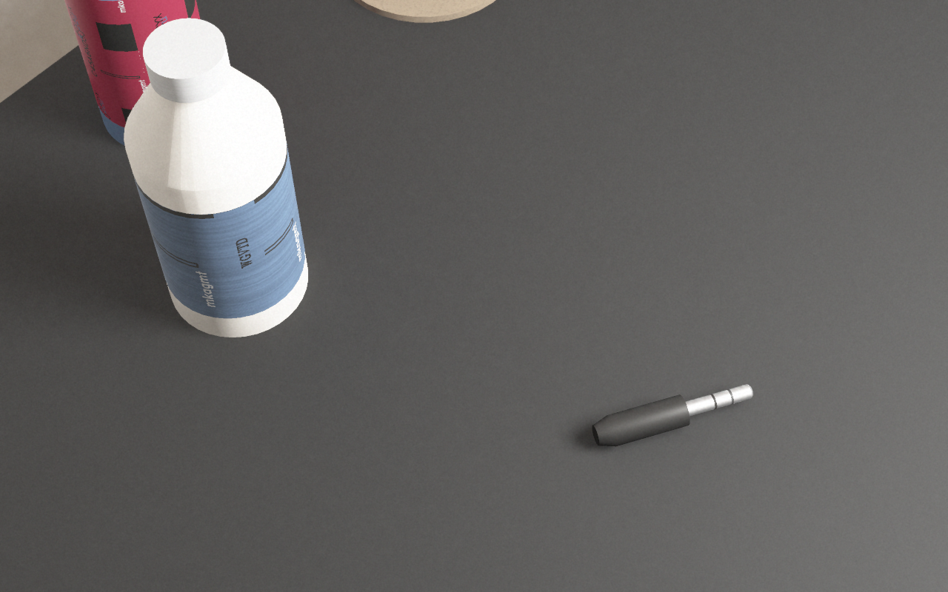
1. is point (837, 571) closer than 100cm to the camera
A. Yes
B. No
A.
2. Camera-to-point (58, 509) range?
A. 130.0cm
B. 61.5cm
B.
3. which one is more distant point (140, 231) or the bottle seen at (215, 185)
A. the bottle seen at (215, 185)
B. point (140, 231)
B.
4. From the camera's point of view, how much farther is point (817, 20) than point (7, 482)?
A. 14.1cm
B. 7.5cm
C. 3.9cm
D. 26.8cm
A.
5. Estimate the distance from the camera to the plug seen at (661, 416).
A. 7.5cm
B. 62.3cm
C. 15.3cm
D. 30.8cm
B.
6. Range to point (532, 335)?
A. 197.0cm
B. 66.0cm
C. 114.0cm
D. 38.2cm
B.
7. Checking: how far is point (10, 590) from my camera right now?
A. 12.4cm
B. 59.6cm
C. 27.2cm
B.
